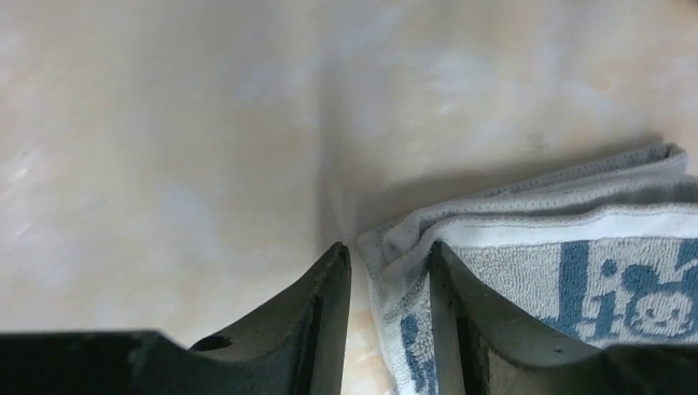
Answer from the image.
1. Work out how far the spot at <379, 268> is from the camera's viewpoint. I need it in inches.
6.0 inches.
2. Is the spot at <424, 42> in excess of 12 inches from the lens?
No.
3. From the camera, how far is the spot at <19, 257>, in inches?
5.3 inches.
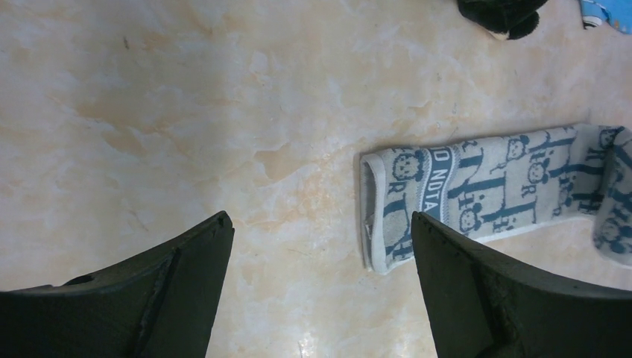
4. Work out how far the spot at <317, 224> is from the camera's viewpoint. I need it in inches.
11.5 inches.
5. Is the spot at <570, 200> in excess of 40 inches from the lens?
No.
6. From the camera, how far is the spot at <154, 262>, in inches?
3.4 inches.
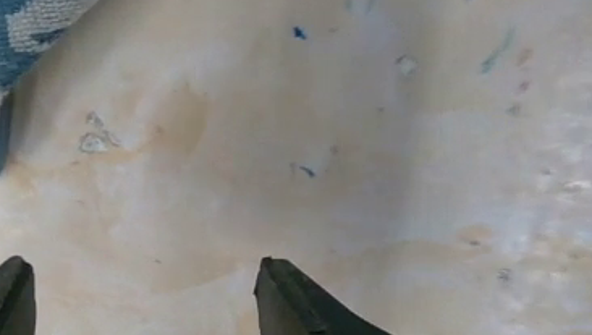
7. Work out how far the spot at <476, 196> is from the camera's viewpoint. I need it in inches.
6.9 inches.
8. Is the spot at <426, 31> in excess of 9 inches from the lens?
No.
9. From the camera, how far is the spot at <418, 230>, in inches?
7.1 inches.
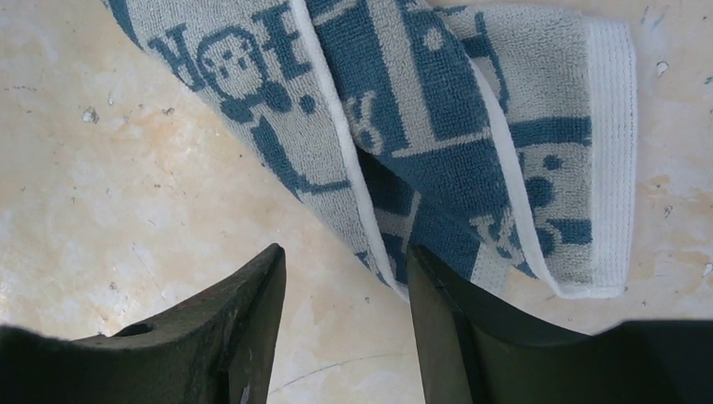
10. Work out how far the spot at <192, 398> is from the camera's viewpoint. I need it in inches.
2.5 inches.
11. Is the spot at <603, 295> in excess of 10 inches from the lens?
No.
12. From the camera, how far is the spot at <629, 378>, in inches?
1.4 inches.
